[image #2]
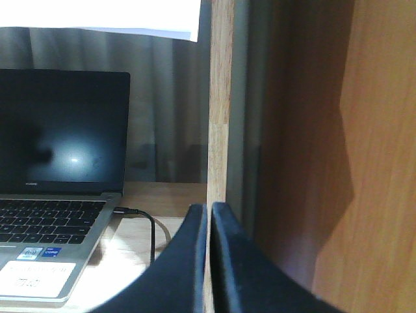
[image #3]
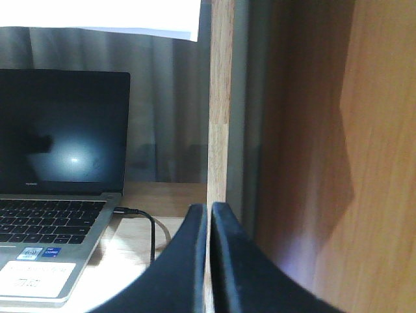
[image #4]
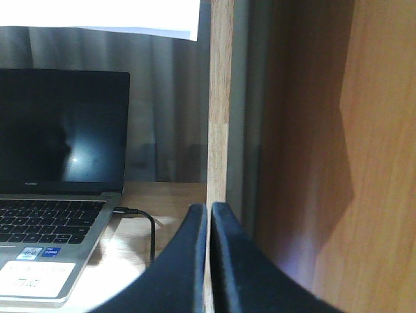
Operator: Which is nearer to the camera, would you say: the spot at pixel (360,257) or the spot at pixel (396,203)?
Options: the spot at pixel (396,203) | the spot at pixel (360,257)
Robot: the spot at pixel (396,203)
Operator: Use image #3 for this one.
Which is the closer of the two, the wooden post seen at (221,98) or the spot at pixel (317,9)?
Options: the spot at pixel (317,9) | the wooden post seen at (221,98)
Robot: the wooden post seen at (221,98)
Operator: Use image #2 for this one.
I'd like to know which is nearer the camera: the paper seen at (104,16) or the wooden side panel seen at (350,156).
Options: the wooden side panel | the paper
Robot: the paper
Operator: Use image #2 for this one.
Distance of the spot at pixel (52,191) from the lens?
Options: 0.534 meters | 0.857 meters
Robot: 0.534 meters
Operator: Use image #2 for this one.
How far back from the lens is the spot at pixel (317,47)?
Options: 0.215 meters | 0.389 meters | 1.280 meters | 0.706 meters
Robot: 0.389 meters
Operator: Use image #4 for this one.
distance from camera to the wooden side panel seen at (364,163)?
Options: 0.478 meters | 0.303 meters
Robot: 0.303 meters
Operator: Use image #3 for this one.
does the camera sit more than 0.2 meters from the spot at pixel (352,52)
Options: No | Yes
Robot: Yes
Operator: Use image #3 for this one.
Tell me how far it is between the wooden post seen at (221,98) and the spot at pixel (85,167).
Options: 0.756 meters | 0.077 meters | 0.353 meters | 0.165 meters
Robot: 0.353 meters
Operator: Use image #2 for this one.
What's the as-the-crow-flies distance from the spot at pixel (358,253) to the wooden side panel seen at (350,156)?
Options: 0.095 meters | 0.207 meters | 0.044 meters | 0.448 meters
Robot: 0.095 meters
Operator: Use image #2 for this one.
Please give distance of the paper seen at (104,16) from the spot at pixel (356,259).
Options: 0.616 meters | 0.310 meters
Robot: 0.310 meters
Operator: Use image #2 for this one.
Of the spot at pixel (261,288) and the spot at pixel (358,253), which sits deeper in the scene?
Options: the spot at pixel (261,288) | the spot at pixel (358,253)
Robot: the spot at pixel (358,253)
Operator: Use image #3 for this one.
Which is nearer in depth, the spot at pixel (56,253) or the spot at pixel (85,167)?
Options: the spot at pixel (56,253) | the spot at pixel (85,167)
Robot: the spot at pixel (56,253)
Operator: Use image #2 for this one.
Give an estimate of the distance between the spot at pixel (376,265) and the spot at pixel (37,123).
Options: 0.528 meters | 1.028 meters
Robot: 0.528 meters
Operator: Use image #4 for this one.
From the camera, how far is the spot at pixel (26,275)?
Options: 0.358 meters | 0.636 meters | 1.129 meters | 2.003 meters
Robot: 0.358 meters
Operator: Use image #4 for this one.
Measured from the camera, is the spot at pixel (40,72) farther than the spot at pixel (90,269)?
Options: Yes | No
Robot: Yes
